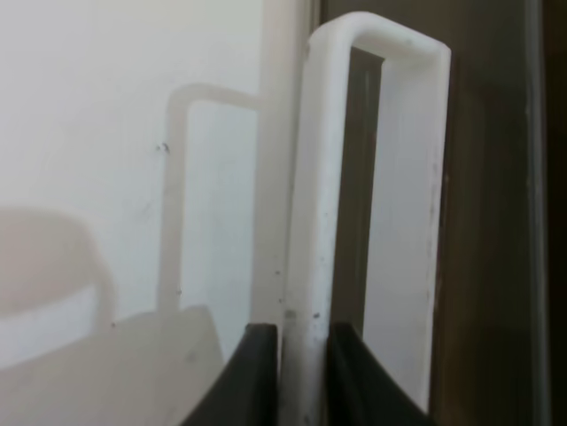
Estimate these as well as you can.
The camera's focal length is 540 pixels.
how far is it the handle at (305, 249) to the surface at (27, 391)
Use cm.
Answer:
about 7.9 cm
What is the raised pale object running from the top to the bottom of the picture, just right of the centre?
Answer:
A white handle
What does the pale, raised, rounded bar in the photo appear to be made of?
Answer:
It appears to be made of smooth white plastic or painted metal.
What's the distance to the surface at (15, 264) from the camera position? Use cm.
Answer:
about 13.0 cm
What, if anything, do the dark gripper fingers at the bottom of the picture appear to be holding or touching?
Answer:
Apparently the white handle between them
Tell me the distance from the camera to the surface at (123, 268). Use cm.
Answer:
about 14.4 cm
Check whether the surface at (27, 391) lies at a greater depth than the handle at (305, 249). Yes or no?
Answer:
yes
